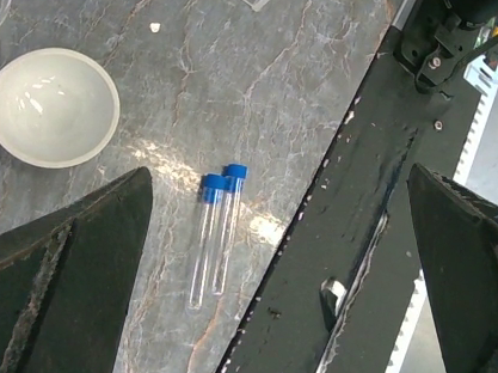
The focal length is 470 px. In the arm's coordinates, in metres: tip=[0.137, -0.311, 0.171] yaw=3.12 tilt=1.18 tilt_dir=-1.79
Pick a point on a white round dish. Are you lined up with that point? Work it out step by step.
White round dish: pixel (51, 105)
Going straight down, the gripper lands at: (169, 210)
Error right in the image ≈ -0.071 m
Error up in the image ≈ 0.052 m
Image right, in the arm's axes = (cos(yaw), sin(yaw)) = (cos(3.12), sin(3.12)) = (-1.000, 0.022)
Image up, in the arm's axes = (-sin(yaw), cos(yaw)) = (-0.022, -1.000)
Move = error right * image right + error up * image up = -0.071 * (-1.000, 0.022) + 0.052 * (-0.022, -1.000) = (0.070, -0.054) m
Goal = tip + move = (0.137, -0.311) + (0.070, -0.054) = (0.207, -0.365) m
Distance to move = sqrt(0.070^2 + (-0.054)^2) = 0.088 m
Lined up (within 0.02 m)? 0.088 >= 0.02, so no
